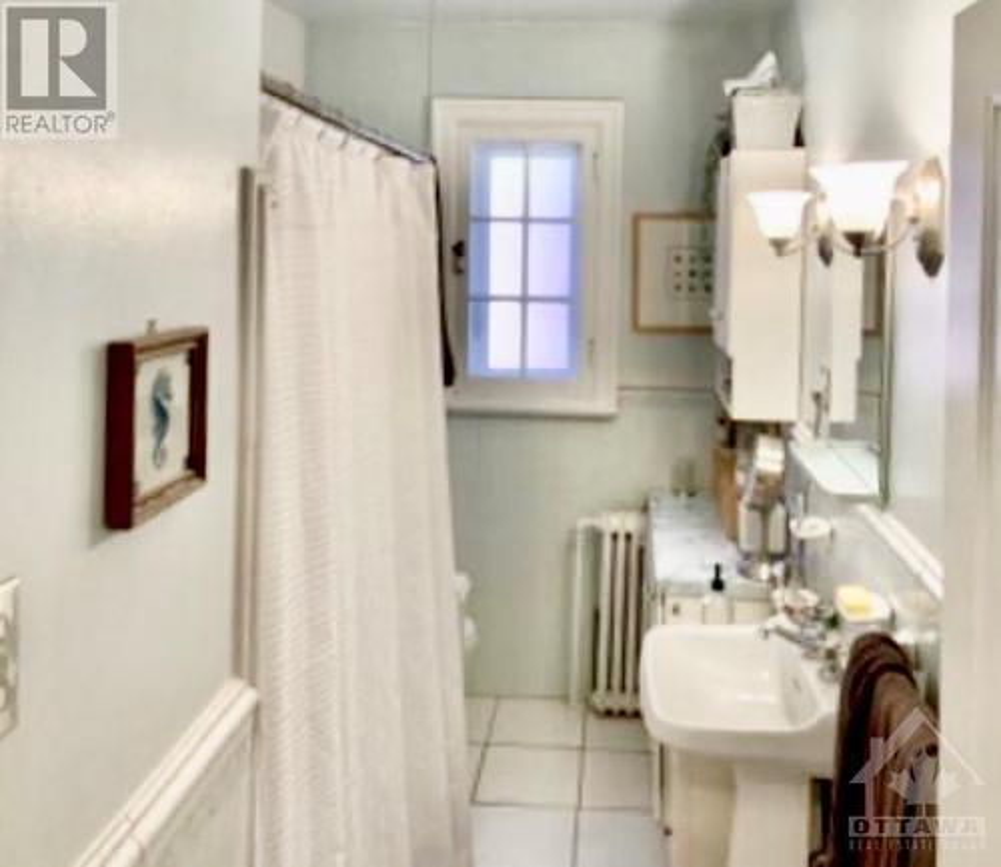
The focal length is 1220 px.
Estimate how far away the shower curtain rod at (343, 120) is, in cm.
230.5
